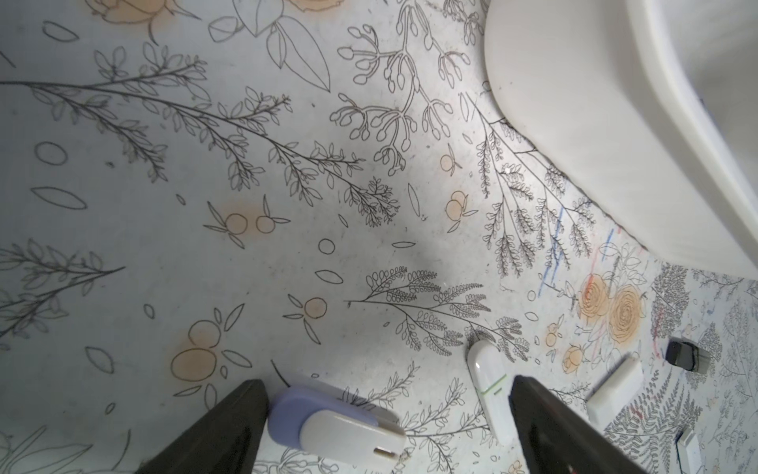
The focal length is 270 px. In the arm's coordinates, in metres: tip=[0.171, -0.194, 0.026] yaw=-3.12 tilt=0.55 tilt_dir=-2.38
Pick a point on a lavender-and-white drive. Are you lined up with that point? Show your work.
Lavender-and-white drive: at (328, 426)
Where the gripper would land: (365, 361)
Offset right in the picture ≈ -0.017 m
Offset up in the picture ≈ -0.019 m
Picture right, in the arm's axes = (cos(yaw), sin(yaw)) = (cos(-3.12), sin(-3.12)) = (-1.000, -0.022)
Picture up, in the arm's axes = (-sin(yaw), cos(yaw)) = (0.022, -1.000)
Move = offset right · picture right + offset up · picture up = -0.017 · (-1.000, -0.022) + (-0.019) · (0.022, -1.000) = (0.017, 0.019) m
Goal = tip + move = (0.171, -0.194) + (0.017, 0.019) = (0.188, -0.175) m
Length of the move = √(0.017² + 0.019²) = 0.025 m
Lined up (within 0.02 m)? 0.025 ≥ 0.02, so no
